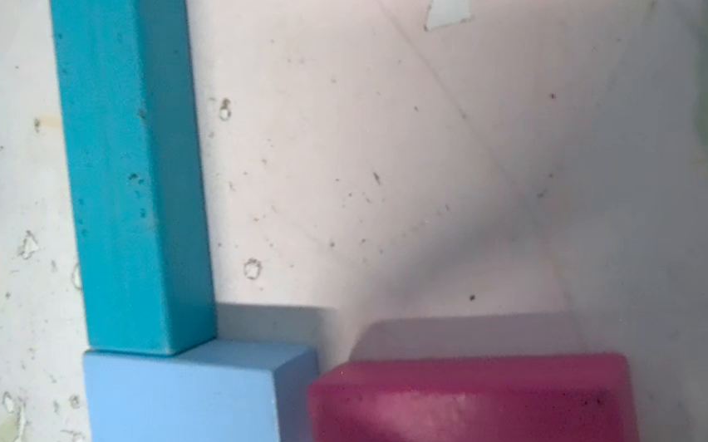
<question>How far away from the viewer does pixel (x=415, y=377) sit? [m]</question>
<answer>Its depth is about 0.104 m.</answer>
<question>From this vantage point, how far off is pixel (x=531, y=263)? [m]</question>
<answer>Pixel (x=531, y=263) sits about 0.101 m away.</answer>
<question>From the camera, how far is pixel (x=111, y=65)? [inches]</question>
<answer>Looks like 5.1 in.</answer>
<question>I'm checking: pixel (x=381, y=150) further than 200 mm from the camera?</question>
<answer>No.</answer>
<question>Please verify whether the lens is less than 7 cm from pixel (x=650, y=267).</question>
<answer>No.</answer>
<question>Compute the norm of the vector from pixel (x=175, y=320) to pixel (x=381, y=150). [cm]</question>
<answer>roughly 5.9 cm</answer>
